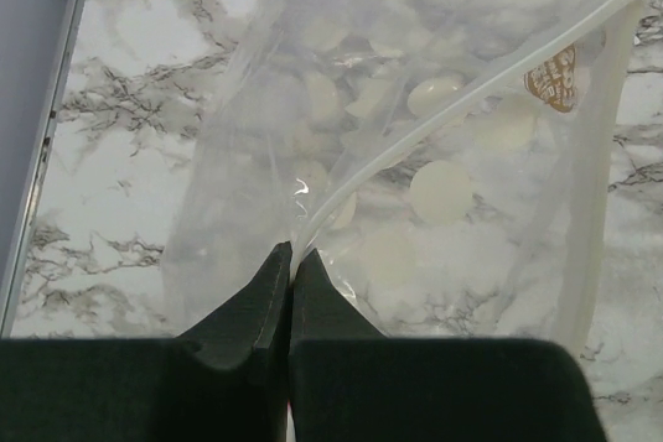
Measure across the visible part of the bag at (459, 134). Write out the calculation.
Real span: about 29.2 cm
Endpoints: (206, 119), (610, 143)
Span in pixels = sqrt((610 - 206)^2 + (143 - 119)^2) = 405 px
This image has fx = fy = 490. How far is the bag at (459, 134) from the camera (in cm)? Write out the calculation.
Distance from the camera = focal length * real span / span in pixels = 490 * 29.2 / 405 = 35.3 cm
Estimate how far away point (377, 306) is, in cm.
32.8
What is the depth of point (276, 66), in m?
0.374
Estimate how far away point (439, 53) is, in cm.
33.1
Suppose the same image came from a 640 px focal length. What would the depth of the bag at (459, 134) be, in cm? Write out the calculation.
Distance from the camera = focal length * real span / span in pixels = 640 * 29.2 / 405 = 46.1 cm
